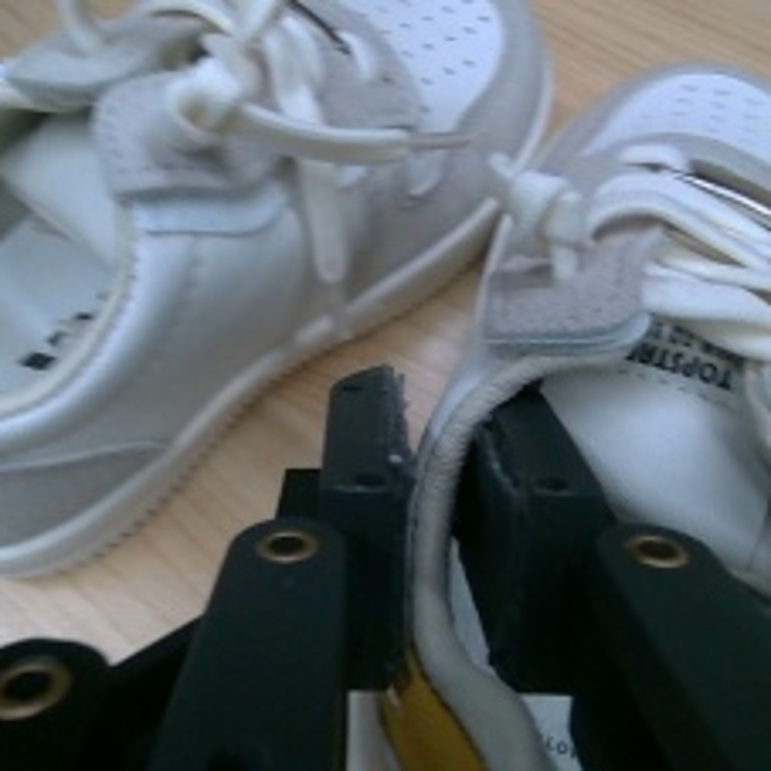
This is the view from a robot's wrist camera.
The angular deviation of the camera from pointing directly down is 23°.
